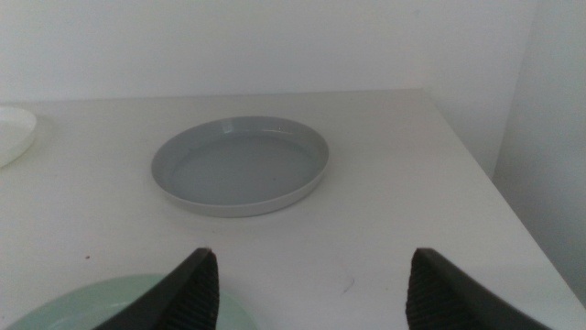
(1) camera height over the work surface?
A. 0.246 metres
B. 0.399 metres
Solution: A
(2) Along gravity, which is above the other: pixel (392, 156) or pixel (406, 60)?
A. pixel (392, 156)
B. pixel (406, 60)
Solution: B
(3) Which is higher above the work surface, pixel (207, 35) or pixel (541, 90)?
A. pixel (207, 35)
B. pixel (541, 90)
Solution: A
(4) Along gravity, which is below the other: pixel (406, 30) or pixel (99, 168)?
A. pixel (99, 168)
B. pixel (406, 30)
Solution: A
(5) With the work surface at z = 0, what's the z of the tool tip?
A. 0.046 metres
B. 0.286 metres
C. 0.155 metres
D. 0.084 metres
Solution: C
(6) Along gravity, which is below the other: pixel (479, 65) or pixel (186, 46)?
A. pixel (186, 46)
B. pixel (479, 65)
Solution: B
